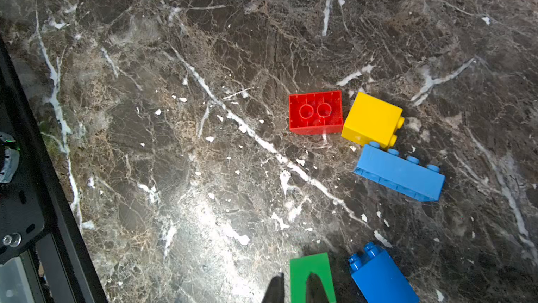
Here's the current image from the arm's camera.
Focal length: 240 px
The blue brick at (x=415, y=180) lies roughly 13.3 centimetres from the fingertips.
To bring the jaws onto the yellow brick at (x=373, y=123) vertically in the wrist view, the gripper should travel 2.0 centimetres up.
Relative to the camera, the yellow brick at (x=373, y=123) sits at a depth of 19.6 centimetres.
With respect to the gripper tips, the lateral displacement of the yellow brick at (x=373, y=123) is 6.6 centimetres right.
